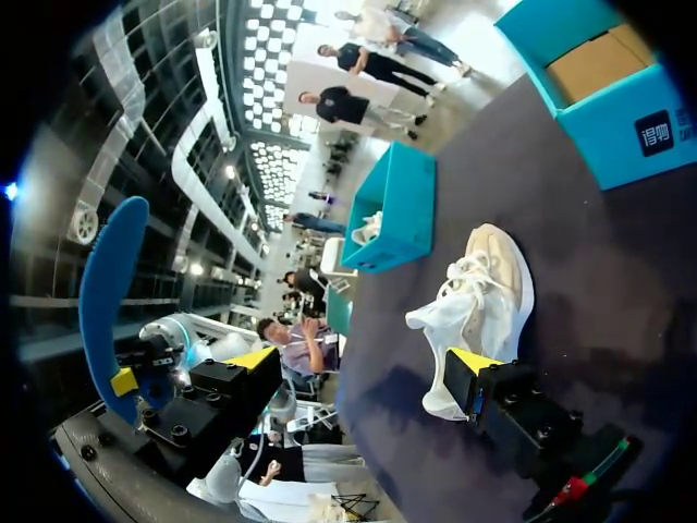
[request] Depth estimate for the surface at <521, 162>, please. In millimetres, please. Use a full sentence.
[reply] From the lens, the surface at <521, 162> is about 296 millimetres away.
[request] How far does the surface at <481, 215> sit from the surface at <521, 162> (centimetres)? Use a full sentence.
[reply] The surface at <481, 215> lies at a distance from the surface at <521, 162> of about 13.0 centimetres.
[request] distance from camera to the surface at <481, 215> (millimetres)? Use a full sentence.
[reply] From where the picture was taken, the surface at <481, 215> is about 386 millimetres away.
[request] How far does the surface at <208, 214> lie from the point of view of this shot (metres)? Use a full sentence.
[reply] The surface at <208, 214> is at a depth of 4.963 metres.
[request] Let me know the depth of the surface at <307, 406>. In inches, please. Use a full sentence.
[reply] Along the camera's viewing axis, the surface at <307, 406> is 128.2 inches out.
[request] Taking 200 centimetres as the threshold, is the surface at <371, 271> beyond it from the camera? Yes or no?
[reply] No
